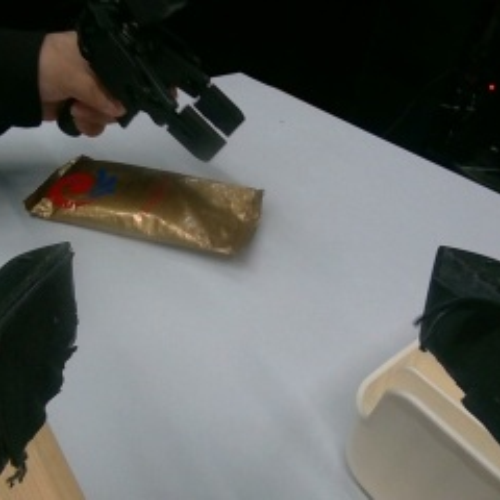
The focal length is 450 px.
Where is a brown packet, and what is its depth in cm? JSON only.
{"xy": [132, 201], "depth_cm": 39.1}
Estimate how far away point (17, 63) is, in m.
0.355
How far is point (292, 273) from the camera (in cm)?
36.2
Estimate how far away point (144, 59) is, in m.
0.325
